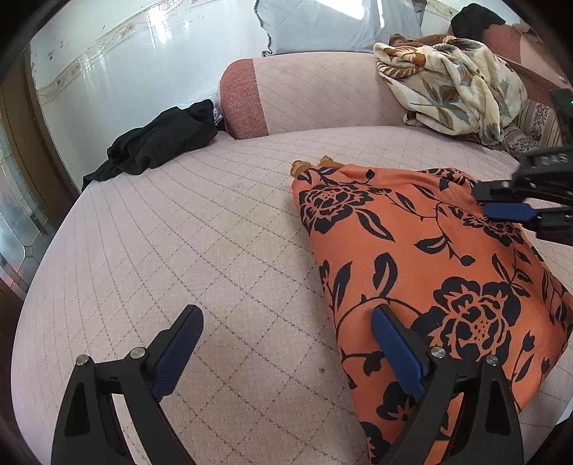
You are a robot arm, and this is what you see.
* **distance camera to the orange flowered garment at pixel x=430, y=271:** 11.2 centimetres
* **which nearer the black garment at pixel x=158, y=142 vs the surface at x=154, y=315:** The surface at x=154, y=315
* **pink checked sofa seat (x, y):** x=200, y=250
